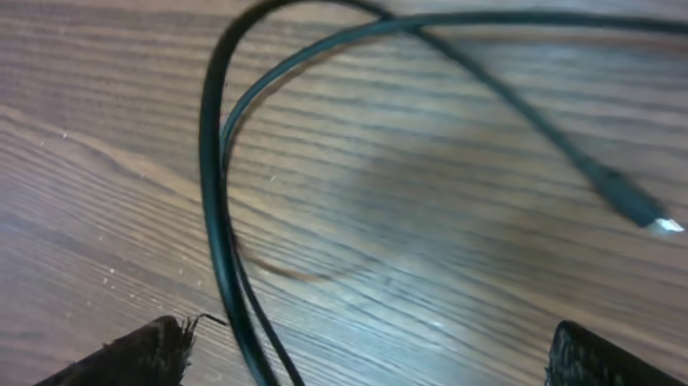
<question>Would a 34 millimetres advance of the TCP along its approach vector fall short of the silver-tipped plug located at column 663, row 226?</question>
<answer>Yes</answer>
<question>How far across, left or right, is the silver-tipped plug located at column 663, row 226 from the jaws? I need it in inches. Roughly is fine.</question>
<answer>5 inches to the right</answer>
